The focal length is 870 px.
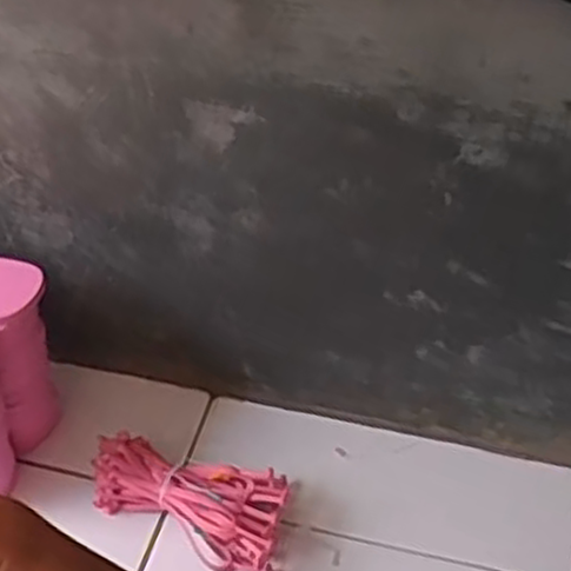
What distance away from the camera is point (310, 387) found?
0.917 metres

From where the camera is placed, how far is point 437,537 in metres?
0.831

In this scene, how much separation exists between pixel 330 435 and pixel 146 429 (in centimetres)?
20.9

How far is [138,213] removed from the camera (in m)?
0.824

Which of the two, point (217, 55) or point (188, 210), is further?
point (188, 210)

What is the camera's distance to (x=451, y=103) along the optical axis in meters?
0.638

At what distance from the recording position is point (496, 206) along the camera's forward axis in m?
0.692

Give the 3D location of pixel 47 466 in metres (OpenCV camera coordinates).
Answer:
(-0.256, 0.195, 0.926)

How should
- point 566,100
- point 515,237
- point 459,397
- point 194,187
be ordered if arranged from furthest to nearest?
1. point 459,397
2. point 194,187
3. point 515,237
4. point 566,100

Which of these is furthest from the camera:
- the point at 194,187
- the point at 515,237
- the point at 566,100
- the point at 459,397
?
the point at 459,397

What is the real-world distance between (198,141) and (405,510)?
0.406 m

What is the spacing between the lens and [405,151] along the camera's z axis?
0.680 metres

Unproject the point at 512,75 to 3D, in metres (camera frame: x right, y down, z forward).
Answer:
(0.157, -0.145, 0.608)

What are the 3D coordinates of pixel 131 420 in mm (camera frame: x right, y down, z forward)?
(-175, 153, 980)

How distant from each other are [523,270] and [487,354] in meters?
0.114

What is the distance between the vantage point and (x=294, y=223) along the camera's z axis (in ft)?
2.535

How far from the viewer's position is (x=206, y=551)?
82.7 centimetres

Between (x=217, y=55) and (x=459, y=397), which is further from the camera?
(x=459, y=397)

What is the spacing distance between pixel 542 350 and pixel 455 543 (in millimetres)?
201

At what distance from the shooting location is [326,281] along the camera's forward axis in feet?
2.668

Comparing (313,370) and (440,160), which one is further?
(313,370)

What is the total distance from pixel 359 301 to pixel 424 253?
0.093 m

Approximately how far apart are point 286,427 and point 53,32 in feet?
1.547
